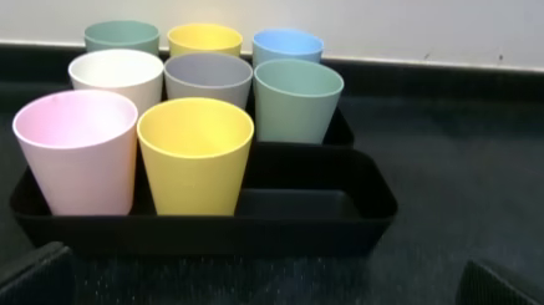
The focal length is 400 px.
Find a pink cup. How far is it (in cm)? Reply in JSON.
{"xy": [75, 125], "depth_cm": 28.6}
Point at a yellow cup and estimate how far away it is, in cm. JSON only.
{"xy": [194, 130], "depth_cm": 29.5}
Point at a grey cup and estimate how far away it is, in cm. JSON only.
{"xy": [206, 75], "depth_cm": 36.5}
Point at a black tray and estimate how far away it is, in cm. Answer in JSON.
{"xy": [316, 204], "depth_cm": 33.5}
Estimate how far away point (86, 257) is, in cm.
27.3
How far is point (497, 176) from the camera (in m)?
0.40
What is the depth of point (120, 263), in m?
0.27
